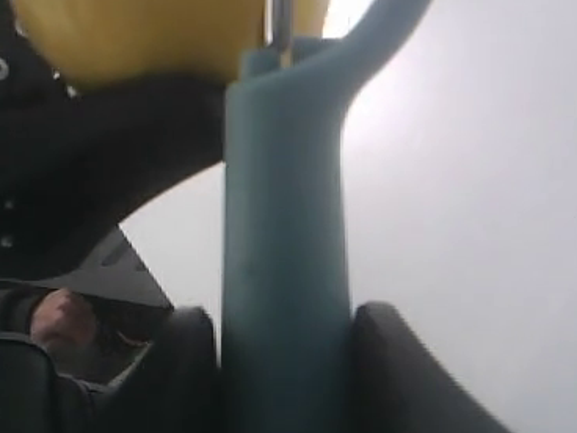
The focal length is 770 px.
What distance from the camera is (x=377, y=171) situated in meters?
0.462

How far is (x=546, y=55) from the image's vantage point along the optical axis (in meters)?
0.396

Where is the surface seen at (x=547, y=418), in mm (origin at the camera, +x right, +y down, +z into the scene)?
(108, 83, 334)

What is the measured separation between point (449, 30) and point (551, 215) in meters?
0.145

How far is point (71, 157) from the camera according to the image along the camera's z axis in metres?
0.137

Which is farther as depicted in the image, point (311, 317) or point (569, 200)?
point (569, 200)

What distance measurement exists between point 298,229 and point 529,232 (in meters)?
0.285

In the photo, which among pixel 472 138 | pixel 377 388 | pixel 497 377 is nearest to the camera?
pixel 377 388

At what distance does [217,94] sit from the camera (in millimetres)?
127

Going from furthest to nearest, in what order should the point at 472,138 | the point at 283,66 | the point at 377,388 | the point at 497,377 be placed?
the point at 472,138, the point at 497,377, the point at 283,66, the point at 377,388

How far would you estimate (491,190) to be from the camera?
1.293 feet

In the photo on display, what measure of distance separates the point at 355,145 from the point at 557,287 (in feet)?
0.564

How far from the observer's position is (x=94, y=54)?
118mm

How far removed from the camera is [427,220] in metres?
0.419

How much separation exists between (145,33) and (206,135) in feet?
0.080

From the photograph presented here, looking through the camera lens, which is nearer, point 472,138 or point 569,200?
point 569,200

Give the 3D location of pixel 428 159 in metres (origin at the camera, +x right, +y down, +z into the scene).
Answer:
(0.079, -0.032, 0.433)

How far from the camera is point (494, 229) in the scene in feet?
1.262

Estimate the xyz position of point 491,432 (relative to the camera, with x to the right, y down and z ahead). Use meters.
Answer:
(0.020, 0.021, 0.079)

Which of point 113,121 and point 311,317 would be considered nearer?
point 311,317

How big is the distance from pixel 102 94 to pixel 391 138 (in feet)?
1.141

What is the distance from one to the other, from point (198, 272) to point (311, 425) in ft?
1.550

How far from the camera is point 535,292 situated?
35.8 centimetres
